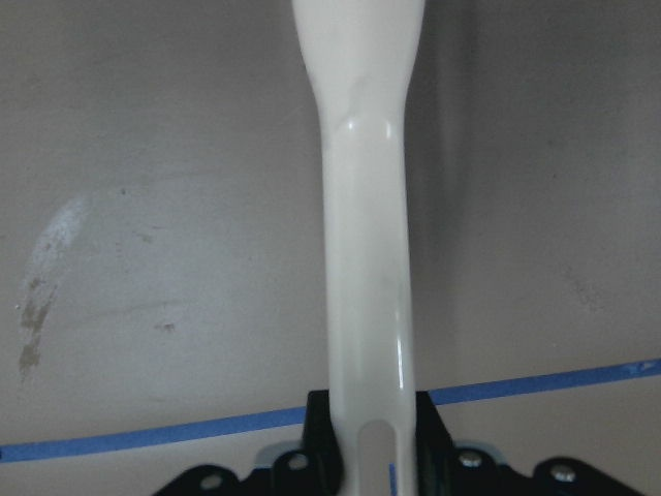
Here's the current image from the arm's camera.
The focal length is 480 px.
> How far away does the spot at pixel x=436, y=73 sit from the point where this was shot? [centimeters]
It's about 21.6 centimeters away.
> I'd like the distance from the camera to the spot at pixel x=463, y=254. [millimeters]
Depth: 237 millimeters.
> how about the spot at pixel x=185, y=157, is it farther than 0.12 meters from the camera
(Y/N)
Y
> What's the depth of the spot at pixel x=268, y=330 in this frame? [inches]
Somewhere near 9.4 inches.
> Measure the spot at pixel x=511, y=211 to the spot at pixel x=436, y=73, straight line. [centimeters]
About 7.5 centimeters, straight-line.
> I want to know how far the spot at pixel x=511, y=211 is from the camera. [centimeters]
23.3 centimeters from the camera.
